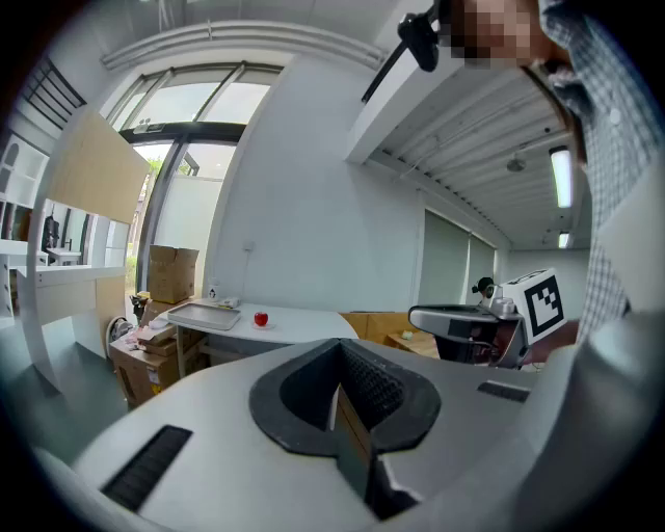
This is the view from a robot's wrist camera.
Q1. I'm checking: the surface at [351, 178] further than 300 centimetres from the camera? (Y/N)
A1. N

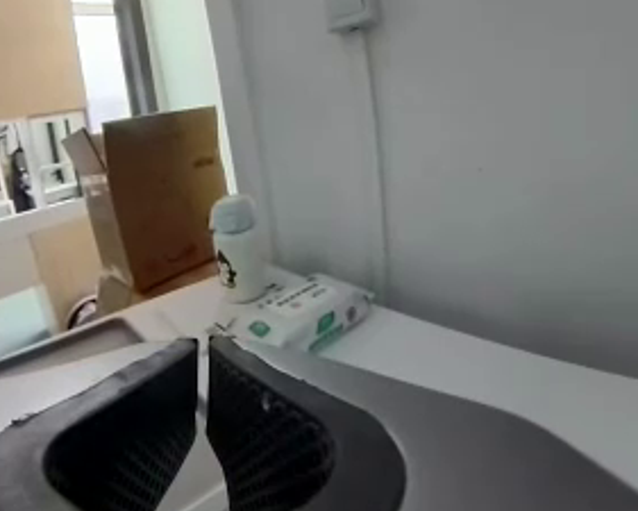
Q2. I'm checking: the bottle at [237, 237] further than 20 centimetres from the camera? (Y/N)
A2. Y

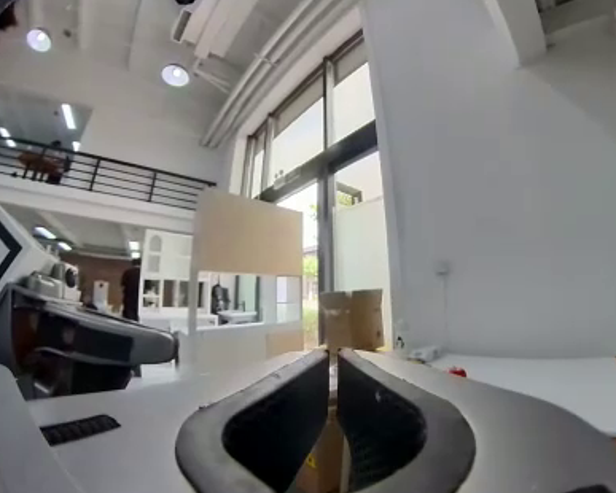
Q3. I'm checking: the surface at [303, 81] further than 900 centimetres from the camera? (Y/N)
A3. N

